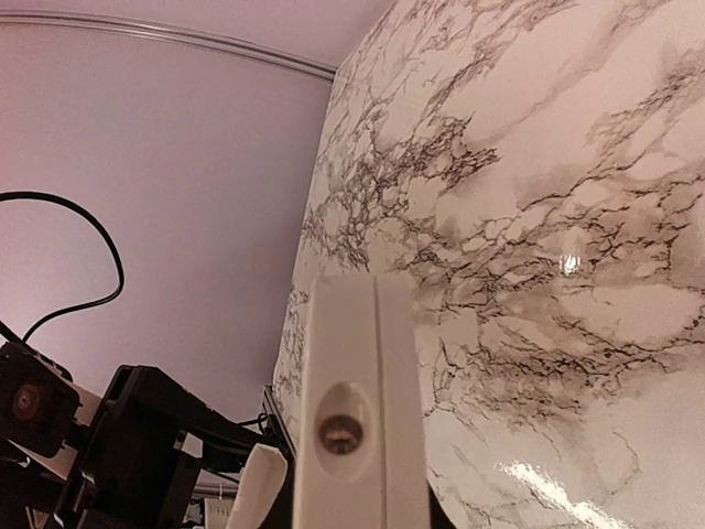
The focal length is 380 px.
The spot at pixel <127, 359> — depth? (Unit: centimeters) 69.4
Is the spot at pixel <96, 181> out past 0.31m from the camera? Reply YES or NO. YES
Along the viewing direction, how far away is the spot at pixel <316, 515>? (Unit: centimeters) 3.6
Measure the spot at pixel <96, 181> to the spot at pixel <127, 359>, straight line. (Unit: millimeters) 380
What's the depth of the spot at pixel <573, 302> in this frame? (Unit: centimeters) 16.3
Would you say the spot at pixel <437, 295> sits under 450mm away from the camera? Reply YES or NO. YES
